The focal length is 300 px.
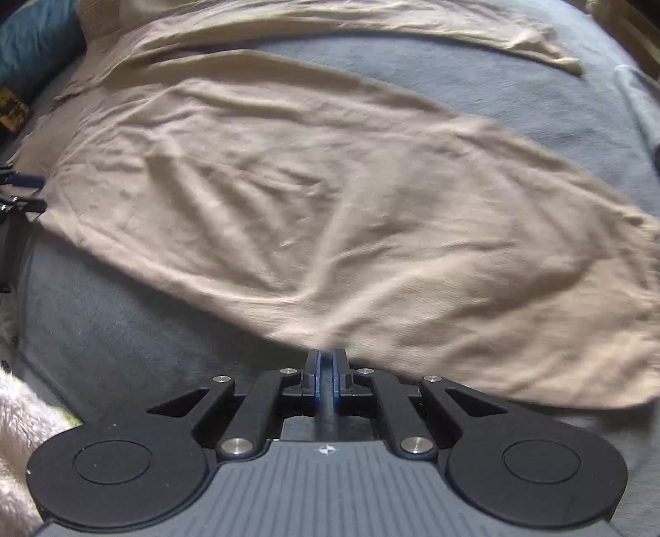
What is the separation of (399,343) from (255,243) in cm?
11.2

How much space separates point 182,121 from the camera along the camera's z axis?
0.246 meters

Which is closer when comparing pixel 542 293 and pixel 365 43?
pixel 542 293

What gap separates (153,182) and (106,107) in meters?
0.224

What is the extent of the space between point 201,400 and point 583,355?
21.3 centimetres

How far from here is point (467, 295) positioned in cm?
17.0

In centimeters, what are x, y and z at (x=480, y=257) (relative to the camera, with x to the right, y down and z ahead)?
(9.5, -1.7, 17.6)

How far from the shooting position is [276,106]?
9.31 inches

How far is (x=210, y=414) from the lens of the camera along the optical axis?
0.069 metres

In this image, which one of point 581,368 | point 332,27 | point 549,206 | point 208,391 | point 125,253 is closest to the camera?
point 208,391

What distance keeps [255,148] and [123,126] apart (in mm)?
196

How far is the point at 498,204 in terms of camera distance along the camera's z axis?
0.607 feet

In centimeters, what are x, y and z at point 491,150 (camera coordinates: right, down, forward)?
(12.8, -10.4, 20.0)

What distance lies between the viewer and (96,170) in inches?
9.82

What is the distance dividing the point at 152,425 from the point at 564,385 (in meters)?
0.208

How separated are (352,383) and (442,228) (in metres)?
0.128

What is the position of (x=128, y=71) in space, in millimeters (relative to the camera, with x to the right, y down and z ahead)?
(-287, -305, 293)

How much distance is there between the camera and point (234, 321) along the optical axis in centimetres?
18.0

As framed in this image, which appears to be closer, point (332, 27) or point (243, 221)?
point (243, 221)

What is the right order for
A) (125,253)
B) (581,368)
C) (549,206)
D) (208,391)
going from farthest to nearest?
1. (125,253)
2. (549,206)
3. (581,368)
4. (208,391)

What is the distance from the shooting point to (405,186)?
0.198 m

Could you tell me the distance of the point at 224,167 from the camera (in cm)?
22.3
